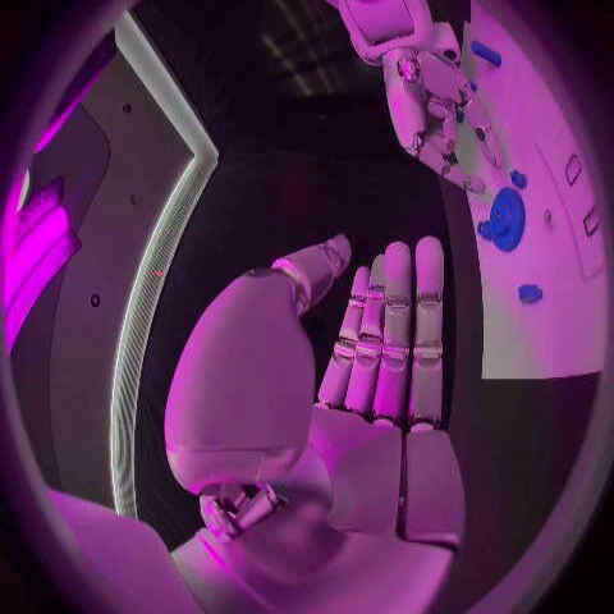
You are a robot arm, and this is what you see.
Question: What distance separates the spot at pixel (172, 248) from the camera? Use centimeters. Roughly is fine. Answer in JSON.
Answer: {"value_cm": 102}

Question: Estimate how far from the lens the spot at pixel (246, 146) is. Use centimeters. Roughly is fine. Answer in JSON.
Answer: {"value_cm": 120}

Question: From the camera's point of view, is the spot at pixel (223, 186) more than 60 cm away? Answer in JSON.
Answer: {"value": true}

